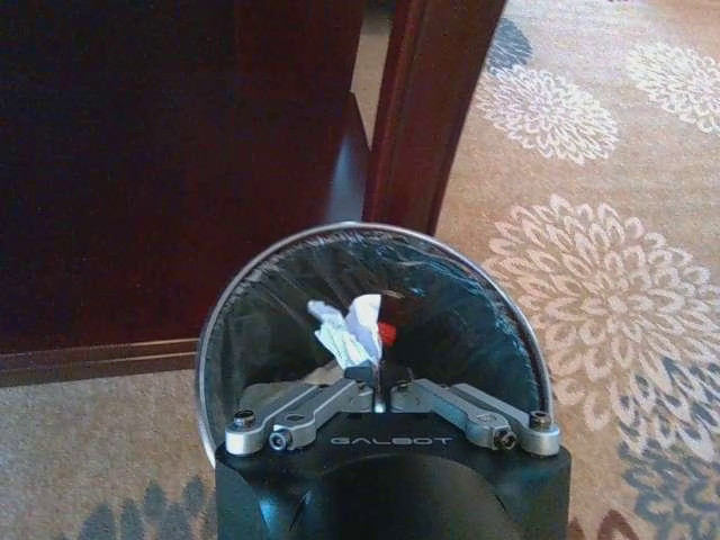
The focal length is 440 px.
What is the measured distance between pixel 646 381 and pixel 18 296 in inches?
31.10

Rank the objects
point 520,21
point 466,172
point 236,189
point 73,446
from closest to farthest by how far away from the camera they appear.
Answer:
1. point 73,446
2. point 236,189
3. point 466,172
4. point 520,21

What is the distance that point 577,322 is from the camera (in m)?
0.648

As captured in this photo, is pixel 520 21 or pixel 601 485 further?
pixel 520 21

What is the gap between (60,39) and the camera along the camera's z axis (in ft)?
1.930

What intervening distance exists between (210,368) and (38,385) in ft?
1.087

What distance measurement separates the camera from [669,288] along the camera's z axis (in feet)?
2.348

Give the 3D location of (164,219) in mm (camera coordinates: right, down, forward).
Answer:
(-240, -68, 554)

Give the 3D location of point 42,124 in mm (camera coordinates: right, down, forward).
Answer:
(-433, -207, 602)

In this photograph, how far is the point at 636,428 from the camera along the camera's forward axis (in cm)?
56.5

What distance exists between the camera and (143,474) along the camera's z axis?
44.9 cm

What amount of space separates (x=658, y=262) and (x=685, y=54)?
0.892 m

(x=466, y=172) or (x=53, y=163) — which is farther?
(x=466, y=172)

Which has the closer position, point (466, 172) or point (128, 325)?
point (128, 325)

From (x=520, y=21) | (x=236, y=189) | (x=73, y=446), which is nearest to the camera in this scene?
(x=73, y=446)

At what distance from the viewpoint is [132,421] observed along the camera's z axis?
0.476 metres

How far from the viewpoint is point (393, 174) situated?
0.388m

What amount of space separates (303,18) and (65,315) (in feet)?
1.661

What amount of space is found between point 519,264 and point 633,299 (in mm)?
189

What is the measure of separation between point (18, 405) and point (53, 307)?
110 mm

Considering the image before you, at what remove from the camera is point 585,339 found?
633 millimetres

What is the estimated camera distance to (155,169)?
599 mm

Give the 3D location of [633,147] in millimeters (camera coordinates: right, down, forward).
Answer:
(597, -270, 935)
